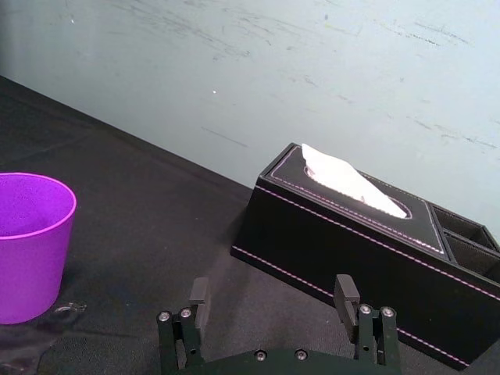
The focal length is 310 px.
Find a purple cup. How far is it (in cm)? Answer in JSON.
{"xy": [28, 250], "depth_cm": 16.6}
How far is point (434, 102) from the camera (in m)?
0.55
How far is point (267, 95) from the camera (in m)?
0.64
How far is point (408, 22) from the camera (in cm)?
51.7
